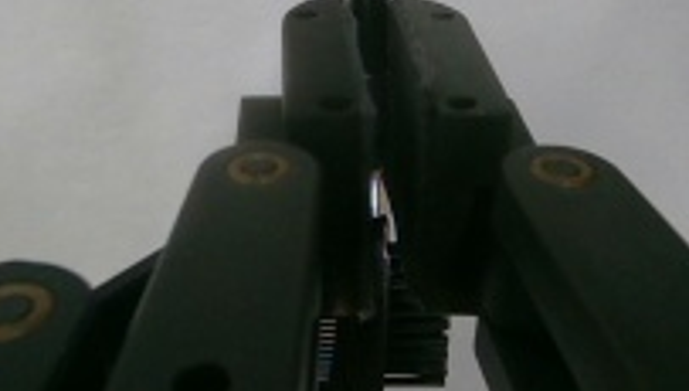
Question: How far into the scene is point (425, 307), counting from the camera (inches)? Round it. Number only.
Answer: 4

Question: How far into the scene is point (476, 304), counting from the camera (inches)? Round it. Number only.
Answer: 4

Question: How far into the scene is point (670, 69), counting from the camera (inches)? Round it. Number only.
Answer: 6

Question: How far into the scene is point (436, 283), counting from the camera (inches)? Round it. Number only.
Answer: 4

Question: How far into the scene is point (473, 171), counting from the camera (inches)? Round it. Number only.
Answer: 3

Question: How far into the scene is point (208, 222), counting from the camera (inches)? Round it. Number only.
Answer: 3

